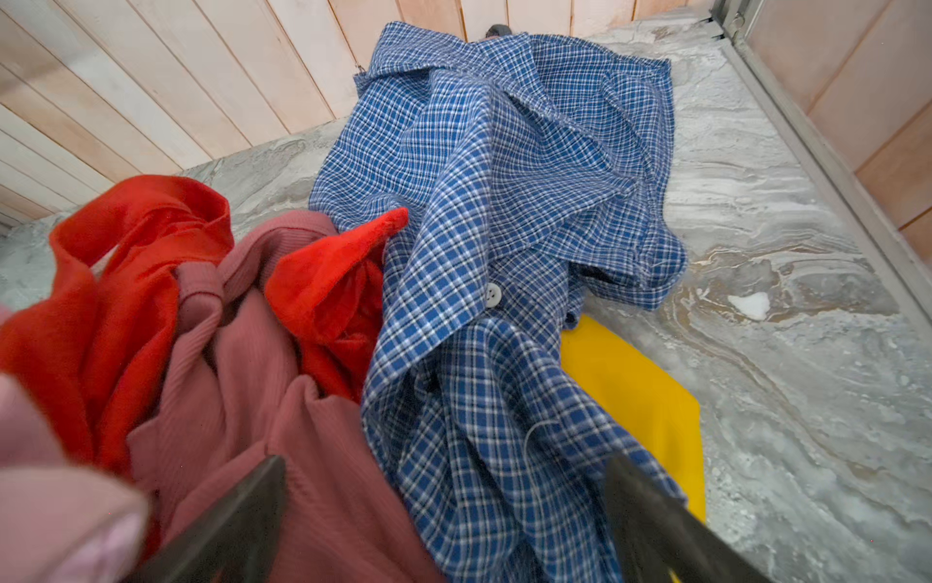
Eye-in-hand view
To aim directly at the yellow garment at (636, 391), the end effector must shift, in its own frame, down.
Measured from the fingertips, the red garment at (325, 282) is 8 cm away.
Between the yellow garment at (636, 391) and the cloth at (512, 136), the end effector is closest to the yellow garment.
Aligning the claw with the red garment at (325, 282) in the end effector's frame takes 4 cm to the left and 3 cm up.
